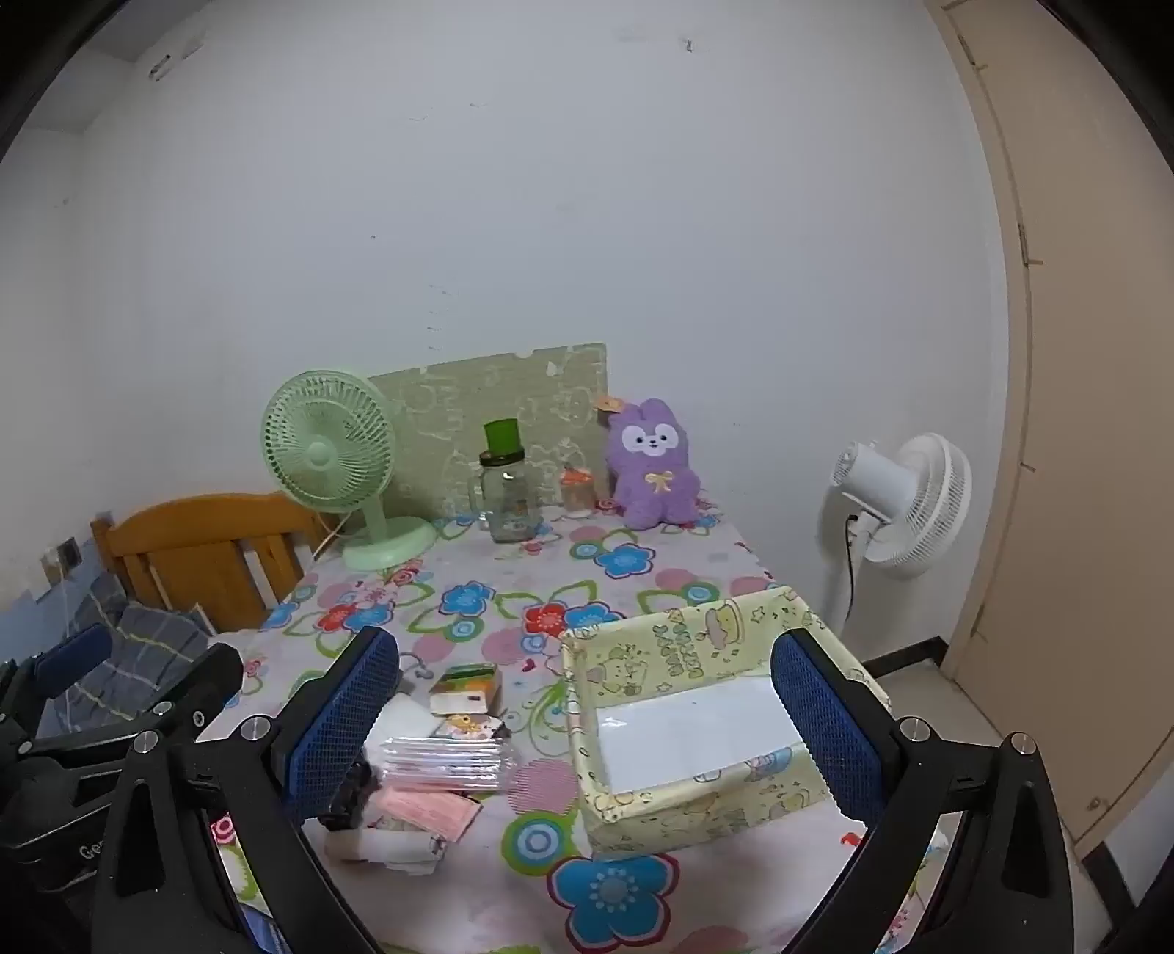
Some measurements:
Q1. Suppose the photo fades out column by column, beginning on the right. Is the white fan at 915,498 gone before the middle of the picture?
A1. yes

Q2. To drag the white fan at 915,498 away from the purple plush rabbit at 658,488, should I pull it leftward in the picture?
A2. no

